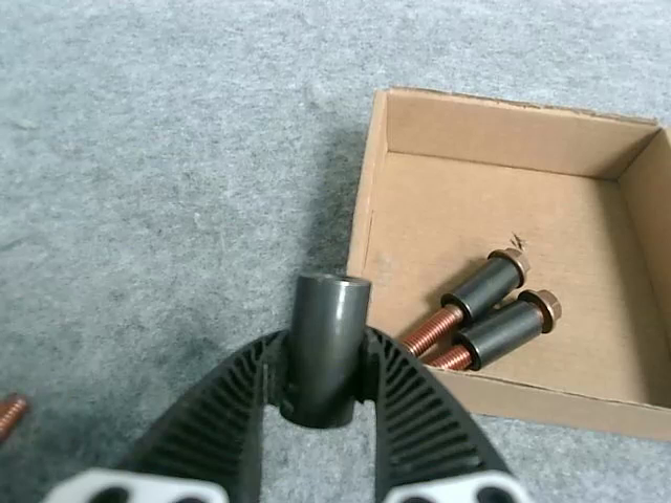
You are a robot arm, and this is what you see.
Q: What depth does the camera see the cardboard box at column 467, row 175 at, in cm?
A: 26.1 cm
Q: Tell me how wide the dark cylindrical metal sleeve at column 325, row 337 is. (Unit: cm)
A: 1.7 cm
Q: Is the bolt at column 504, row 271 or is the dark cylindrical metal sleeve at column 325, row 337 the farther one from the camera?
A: the bolt
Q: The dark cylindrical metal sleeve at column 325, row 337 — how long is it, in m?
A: 0.036 m
